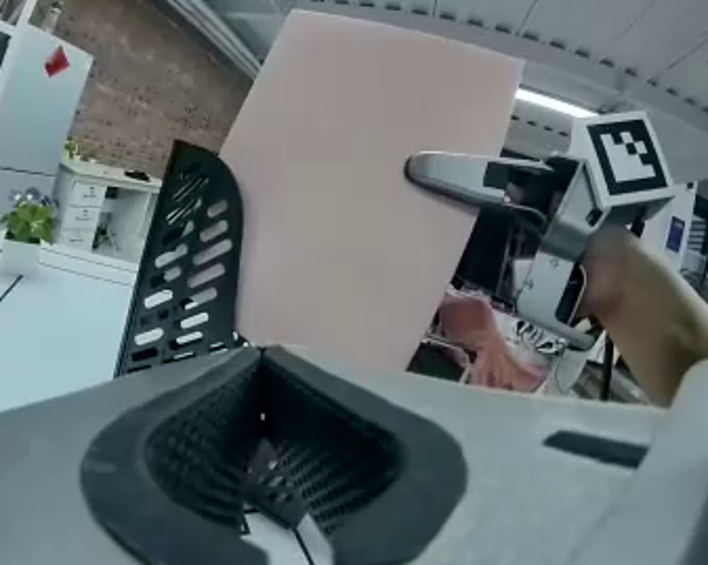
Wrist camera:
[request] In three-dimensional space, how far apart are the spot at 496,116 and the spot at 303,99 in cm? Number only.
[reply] 17.9
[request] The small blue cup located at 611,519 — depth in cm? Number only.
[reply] small blue cup not found
